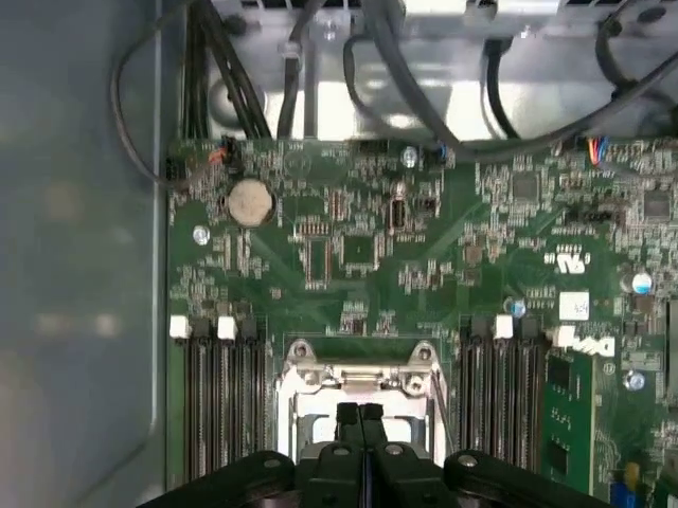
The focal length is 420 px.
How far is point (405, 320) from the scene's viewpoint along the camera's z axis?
0.620 feet

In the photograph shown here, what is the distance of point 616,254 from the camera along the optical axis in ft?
0.607

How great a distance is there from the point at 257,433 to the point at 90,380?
78mm

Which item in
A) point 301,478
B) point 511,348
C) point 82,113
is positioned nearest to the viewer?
point 301,478

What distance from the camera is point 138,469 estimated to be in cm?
17.4

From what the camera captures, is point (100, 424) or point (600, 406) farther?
point (600, 406)

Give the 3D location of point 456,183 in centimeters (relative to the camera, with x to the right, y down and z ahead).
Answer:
(5.4, -3.4, 18.8)

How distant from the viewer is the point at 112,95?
0.496 ft

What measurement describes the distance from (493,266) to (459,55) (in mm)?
103

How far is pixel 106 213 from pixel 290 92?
0.105 metres

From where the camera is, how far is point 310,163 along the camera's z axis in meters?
0.191

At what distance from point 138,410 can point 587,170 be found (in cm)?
22.0

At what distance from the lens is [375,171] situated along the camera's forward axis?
0.190 metres

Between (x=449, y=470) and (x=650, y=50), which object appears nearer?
(x=449, y=470)

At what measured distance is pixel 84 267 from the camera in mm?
139

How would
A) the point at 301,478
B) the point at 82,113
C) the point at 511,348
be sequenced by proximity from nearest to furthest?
the point at 301,478
the point at 82,113
the point at 511,348

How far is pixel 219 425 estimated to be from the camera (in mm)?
190

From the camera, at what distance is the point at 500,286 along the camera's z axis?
18.7cm

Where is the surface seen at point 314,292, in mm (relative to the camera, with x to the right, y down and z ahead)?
(-10, 15, 191)

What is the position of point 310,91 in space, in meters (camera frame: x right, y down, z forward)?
(-0.012, -0.082, 0.205)

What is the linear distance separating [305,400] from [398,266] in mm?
72

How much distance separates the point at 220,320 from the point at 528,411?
0.456 ft

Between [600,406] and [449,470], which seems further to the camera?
[600,406]
